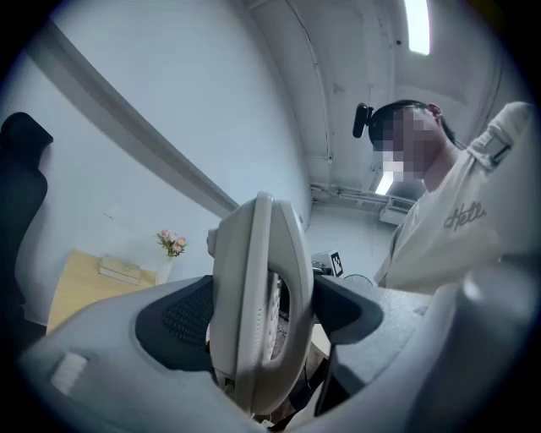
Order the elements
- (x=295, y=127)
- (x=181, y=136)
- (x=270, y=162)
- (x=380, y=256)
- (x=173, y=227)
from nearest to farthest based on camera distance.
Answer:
(x=181, y=136), (x=173, y=227), (x=270, y=162), (x=295, y=127), (x=380, y=256)

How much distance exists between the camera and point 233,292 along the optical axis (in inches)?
2.70

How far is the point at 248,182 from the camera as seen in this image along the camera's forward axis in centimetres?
111.1

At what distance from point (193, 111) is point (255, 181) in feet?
2.493

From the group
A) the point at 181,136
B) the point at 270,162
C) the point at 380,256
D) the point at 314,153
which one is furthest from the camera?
the point at 380,256

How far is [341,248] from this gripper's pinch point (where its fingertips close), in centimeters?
334.9

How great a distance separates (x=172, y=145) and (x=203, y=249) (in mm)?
823

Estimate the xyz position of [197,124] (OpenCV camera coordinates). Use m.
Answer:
(-0.426, -0.538, 0.606)

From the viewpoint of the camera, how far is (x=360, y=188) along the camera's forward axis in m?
2.439

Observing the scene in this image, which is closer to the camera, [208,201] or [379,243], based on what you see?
[208,201]

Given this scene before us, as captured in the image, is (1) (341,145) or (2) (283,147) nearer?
(2) (283,147)

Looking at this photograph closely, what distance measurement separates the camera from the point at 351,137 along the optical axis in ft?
5.246

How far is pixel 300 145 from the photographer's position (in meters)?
1.999

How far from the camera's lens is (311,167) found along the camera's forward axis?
2.468m

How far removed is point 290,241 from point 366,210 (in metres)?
3.924

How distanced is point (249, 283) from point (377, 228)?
3839mm

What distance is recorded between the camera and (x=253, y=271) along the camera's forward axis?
0.068 metres

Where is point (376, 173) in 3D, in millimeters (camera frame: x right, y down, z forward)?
(2017, -781, 1926)

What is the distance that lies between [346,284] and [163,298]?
0.316ft

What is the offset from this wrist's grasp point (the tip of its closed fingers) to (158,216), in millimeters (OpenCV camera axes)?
(-718, -48, 560)

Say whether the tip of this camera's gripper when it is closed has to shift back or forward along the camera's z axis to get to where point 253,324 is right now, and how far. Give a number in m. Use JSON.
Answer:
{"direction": "back", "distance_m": 0.053}

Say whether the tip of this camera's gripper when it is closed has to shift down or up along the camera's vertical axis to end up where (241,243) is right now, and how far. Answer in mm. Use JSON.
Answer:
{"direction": "up", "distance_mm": 35}

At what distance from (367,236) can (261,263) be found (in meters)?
3.657

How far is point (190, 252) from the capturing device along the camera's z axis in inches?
35.84

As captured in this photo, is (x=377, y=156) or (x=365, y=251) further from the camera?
(x=365, y=251)

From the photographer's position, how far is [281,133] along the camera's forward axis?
1423 mm

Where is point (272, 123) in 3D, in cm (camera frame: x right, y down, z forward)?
(3.7, -101.1, 122.2)
